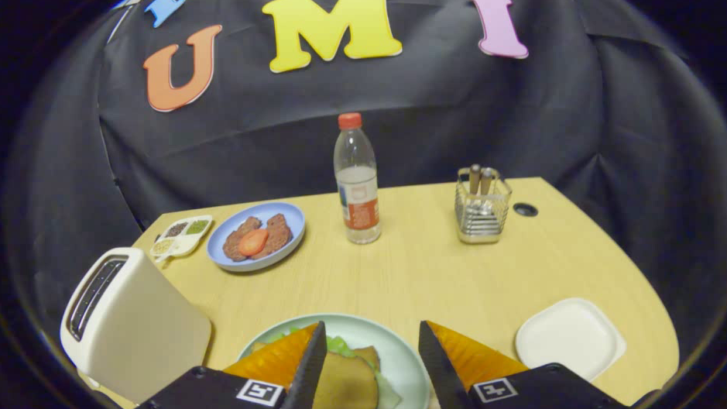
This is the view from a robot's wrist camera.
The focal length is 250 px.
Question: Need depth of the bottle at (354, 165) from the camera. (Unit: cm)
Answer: Looks like 35.2 centimetres.

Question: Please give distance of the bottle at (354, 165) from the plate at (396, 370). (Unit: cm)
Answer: I get 30.6 centimetres.

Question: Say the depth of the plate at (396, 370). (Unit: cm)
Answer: Around 20.6 centimetres.

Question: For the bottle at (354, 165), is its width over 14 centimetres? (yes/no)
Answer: No

